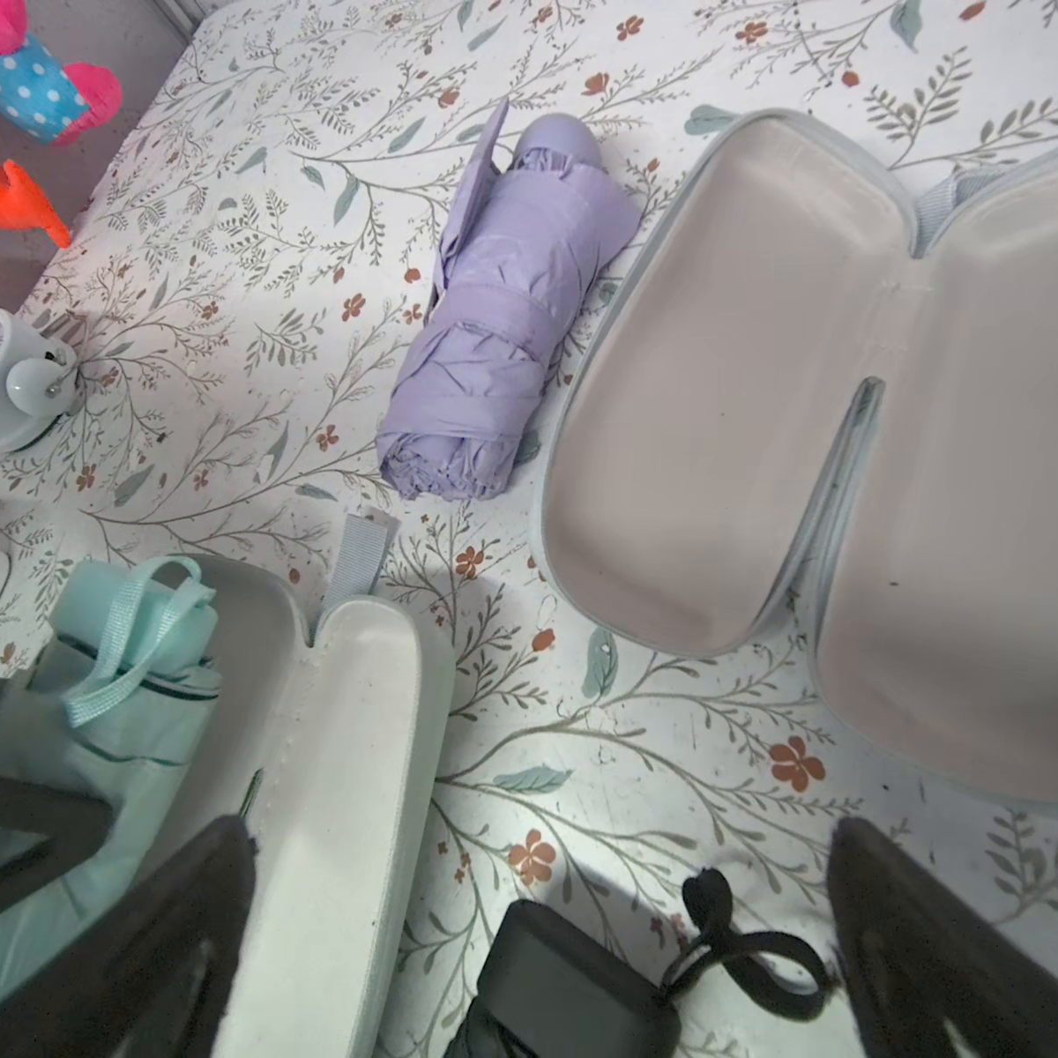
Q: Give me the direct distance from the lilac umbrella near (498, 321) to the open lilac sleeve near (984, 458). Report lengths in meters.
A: roughly 0.171 metres
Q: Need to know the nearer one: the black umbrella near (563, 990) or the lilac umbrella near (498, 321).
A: the black umbrella
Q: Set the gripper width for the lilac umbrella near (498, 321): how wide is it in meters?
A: roughly 0.065 metres
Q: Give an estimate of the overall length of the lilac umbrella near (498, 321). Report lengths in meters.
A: roughly 0.171 metres
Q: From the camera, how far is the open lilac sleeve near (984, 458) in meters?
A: roughly 0.186 metres
